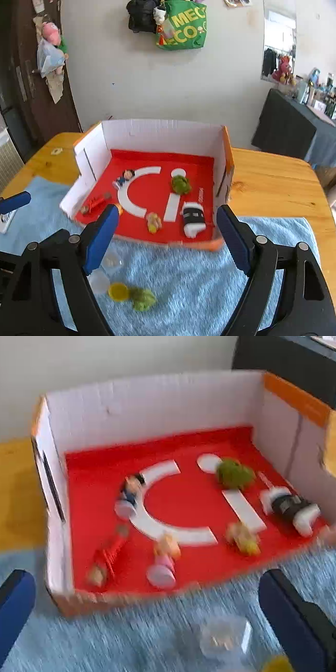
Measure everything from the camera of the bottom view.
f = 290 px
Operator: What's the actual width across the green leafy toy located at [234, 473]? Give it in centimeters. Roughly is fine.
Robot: 5 cm
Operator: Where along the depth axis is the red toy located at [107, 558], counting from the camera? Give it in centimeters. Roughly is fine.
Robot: 25 cm
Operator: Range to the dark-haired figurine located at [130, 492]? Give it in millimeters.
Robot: 323 mm
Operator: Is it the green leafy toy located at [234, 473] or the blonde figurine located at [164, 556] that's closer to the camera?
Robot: the blonde figurine
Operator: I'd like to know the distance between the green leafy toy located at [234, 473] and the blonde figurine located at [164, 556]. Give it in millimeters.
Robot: 137 mm
